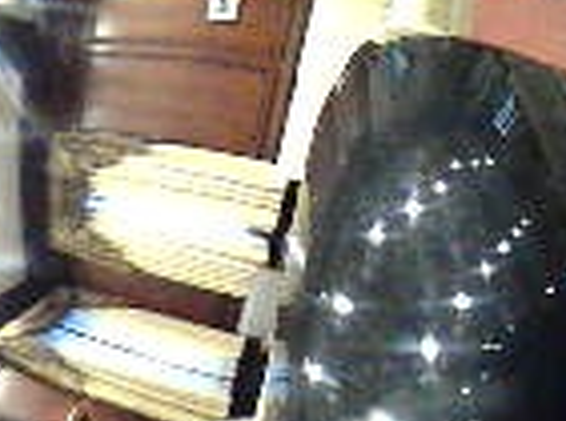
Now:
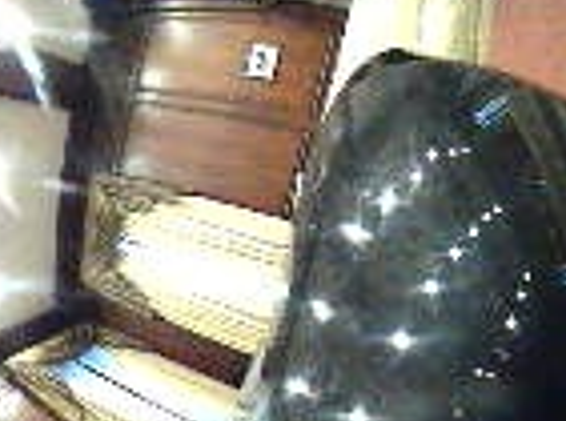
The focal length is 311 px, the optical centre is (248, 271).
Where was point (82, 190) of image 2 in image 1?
[42, 151]
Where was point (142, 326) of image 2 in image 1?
[123, 283]
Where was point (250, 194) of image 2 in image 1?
[221, 135]
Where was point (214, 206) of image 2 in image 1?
[184, 151]
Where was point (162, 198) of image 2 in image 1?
[129, 149]
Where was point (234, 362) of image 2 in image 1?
[224, 306]
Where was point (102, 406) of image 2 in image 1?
[97, 367]
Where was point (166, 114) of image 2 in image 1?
[126, 63]
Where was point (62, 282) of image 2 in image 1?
[30, 250]
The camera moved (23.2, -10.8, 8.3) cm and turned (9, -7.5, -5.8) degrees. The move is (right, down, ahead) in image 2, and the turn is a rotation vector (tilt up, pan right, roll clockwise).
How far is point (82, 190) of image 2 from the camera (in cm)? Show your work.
In image 1: (42, 151)
Lens distortion: too large to triangulate
Depth by eye ≈ 384.6 cm
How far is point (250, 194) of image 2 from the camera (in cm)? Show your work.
In image 1: (221, 135)
Lens distortion: too large to triangulate
Depth by eye ≈ 328.2 cm
